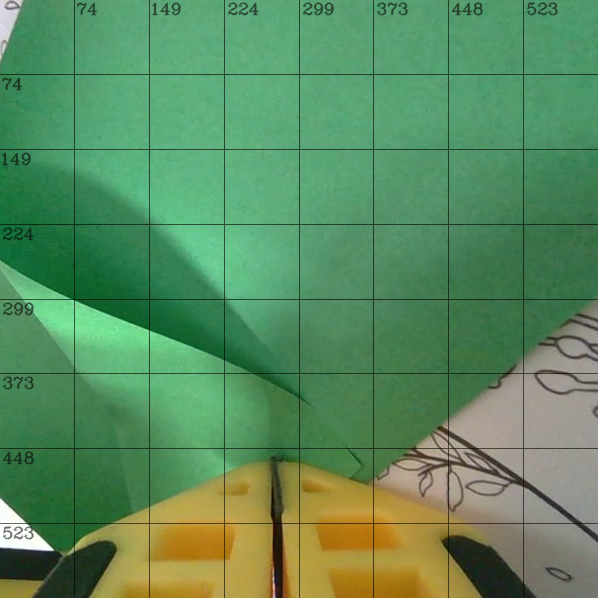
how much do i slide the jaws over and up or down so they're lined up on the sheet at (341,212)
The offset is 9 mm to the right and 54 mm up.
